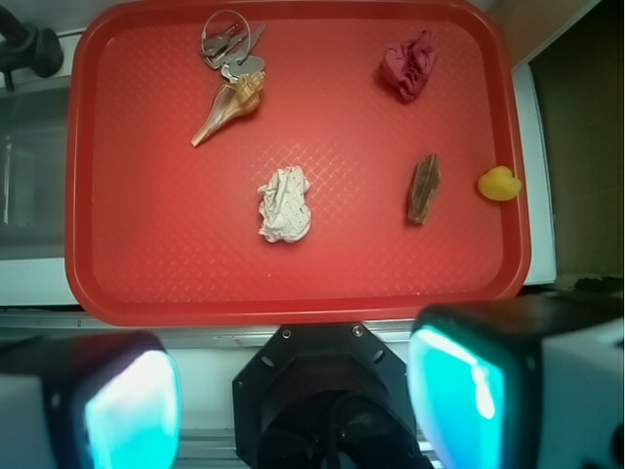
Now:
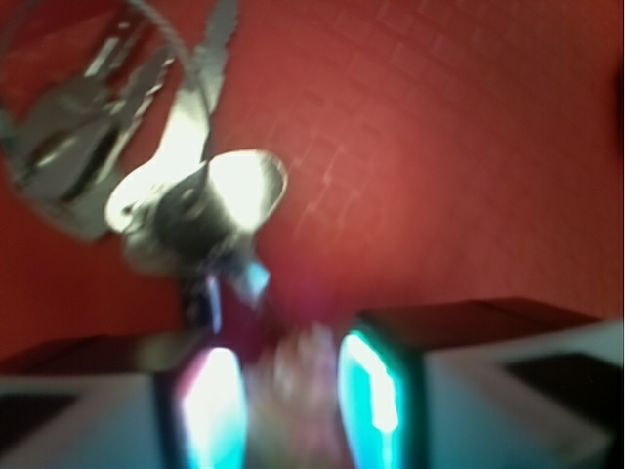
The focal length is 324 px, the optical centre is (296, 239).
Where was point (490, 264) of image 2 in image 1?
[318, 104]
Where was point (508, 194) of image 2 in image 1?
[328, 87]
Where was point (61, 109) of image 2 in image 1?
[216, 39]
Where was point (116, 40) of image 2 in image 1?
[234, 27]
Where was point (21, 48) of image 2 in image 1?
[210, 23]
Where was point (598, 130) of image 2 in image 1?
[367, 76]
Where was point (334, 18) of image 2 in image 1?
[288, 33]
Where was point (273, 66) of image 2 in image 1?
[269, 41]
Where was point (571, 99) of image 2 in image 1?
[358, 65]
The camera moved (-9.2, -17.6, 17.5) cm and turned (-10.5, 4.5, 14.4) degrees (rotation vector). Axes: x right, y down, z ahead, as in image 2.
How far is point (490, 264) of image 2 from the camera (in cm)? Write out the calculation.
Same point in image 1: (318, 104)
Lens distortion: small
With the camera's turn undone = (318, 104) rotated by (10.5, -4.5, -14.4) degrees = (248, 30)
Disparity in x = 248 − 490 = -242 px
Pixels from centre = 248 − 296 = -48 px
Depth = (focal length × move right − pixels from centre × move ahead) ÷ disparity = (324 × (-9.2) − (-48) × 17.5) ÷ (-242) = (-2980.8 − (-840)) ÷ (-242) = -2140.8 ÷ (-242) = 8.8 cm
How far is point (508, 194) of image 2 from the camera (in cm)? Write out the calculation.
Same point in image 1: (328, 87)
Lens distortion: too large to triangulate
Estimated depth ≈ 8.4 cm
